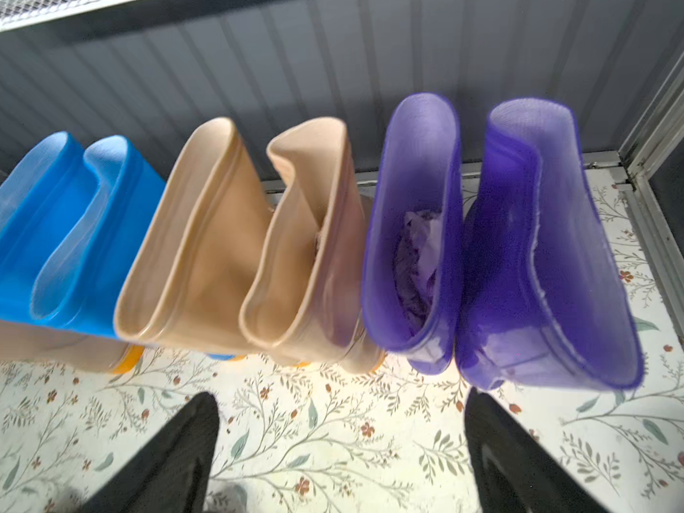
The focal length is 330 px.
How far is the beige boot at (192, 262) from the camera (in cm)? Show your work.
Actual span ≈ 16.4 cm
Edges: (184, 348), (207, 122)
Span in pixels = √((207 − 184)² + (348 − 122)²) = 227 px
Depth = focal length × actual span / span in pixels = 330 × 16.4 / 227 = 23.8 cm
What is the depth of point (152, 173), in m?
0.303
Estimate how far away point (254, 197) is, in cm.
29.2
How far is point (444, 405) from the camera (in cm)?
37.5
